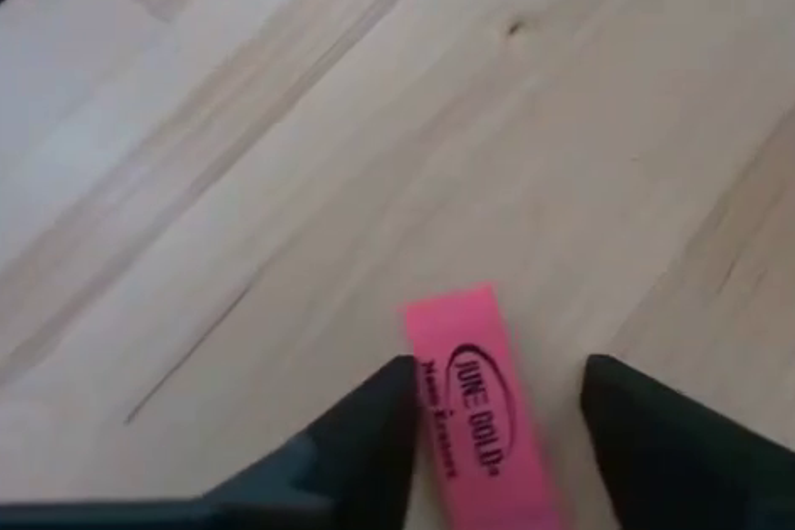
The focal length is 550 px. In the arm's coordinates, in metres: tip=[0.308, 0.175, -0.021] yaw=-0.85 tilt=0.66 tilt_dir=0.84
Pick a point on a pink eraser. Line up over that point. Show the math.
Pink eraser: pixel (488, 459)
Going straight down, the gripper lands at: (514, 382)
Error right in the picture ~ -0.005 m
Error up in the picture ~ -0.014 m
Picture right, in the arm's axes = (cos(yaw), sin(yaw)) = (cos(-0.85), sin(-0.85)) = (0.660, -0.751)
Picture up, in the arm's axes = (-sin(yaw), cos(yaw)) = (0.751, 0.660)
Move = error right * picture right + error up * picture up = -0.005 * (0.660, -0.751) + (-0.014) * (0.751, 0.660) = (-0.014, -0.005) m
Goal = tip + move = (0.308, 0.175) + (-0.014, -0.005) = (0.294, 0.170) m
Length of the move = sqrt((-0.014)**2 + (-0.005)**2) = 0.015 m
Lined up before moving (within 0.02 m)? 0.015 < 0.02, so yes
